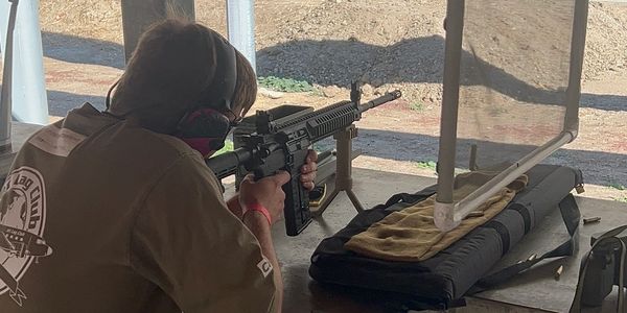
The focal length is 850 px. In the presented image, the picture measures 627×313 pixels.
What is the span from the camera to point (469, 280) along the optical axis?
55.3 inches

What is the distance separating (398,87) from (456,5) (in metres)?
5.81

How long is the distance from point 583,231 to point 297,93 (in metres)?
5.44

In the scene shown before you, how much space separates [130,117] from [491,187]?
0.61m

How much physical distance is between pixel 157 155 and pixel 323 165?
3.49 feet

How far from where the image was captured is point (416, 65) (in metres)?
7.24

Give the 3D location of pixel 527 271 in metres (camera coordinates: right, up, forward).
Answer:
(0.38, -0.21, 1.52)

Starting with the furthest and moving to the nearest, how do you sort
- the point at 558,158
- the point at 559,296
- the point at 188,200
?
the point at 558,158 > the point at 559,296 > the point at 188,200

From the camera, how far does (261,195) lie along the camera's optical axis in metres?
1.43

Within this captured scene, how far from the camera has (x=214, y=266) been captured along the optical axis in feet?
3.54

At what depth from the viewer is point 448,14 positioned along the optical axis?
1193mm

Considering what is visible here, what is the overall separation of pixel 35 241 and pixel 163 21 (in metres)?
0.37

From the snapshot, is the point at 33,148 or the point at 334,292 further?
the point at 334,292

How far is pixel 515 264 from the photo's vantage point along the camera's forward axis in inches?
60.2

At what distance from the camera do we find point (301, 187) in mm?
1671

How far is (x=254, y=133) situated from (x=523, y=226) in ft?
1.83

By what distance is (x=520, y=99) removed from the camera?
1538 millimetres

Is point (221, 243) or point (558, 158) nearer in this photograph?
point (221, 243)

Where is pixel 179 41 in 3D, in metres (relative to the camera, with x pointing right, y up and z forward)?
(-0.19, 0.16, 1.20)

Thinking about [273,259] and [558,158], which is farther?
[558,158]

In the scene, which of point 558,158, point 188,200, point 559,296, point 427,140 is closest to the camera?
point 188,200

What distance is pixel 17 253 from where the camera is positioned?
44.4 inches

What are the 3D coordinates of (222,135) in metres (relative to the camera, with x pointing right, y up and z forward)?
(-0.13, 0.03, 1.23)
